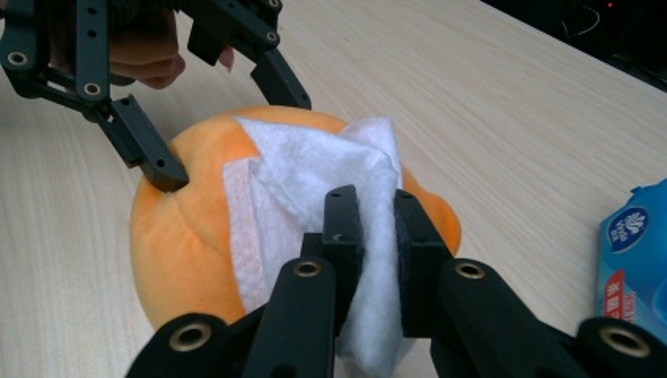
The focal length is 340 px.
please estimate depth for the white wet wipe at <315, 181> 11.1 centimeters
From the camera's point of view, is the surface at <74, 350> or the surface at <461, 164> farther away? the surface at <461, 164>
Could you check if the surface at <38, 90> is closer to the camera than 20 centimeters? yes
